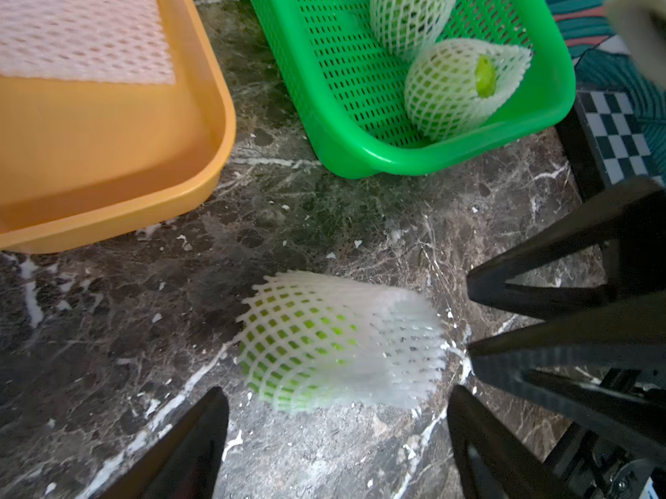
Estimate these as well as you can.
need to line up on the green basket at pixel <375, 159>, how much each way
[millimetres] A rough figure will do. That's 23 mm right and 55 mm up.
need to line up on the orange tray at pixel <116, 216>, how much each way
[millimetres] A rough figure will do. That's 108 mm left and 36 mm up.
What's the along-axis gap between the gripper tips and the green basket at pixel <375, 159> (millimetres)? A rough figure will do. 100 mm.
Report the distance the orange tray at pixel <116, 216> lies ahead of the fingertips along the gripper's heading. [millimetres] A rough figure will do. Roughly 66 mm ahead of the tips.
